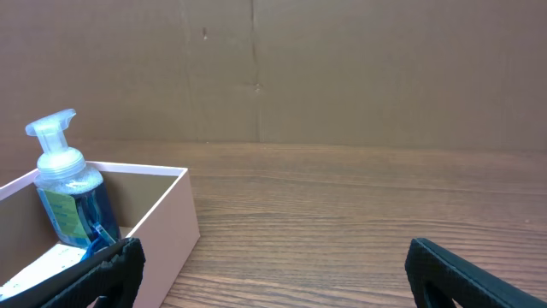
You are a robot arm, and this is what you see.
Tell me the along-axis distance from the gripper's tips to the bottle located at (67, 192).
a) 375 millimetres
b) 181 millimetres
b)
How big is the sideways gap from the hand to the container located at (167, 230), and which way?
a) 106 millimetres to the right
b) 106 millimetres to the left
b)
How far apart sideways are the gripper tips and the bottle located at (67, 192), and in what direction?
a) 222 millimetres to the right
b) 222 millimetres to the left
b)
Compute the depth of the container located at (167, 230) in camera coordinates.
a) 485 millimetres
b) 833 millimetres
c) 283 millimetres
c)
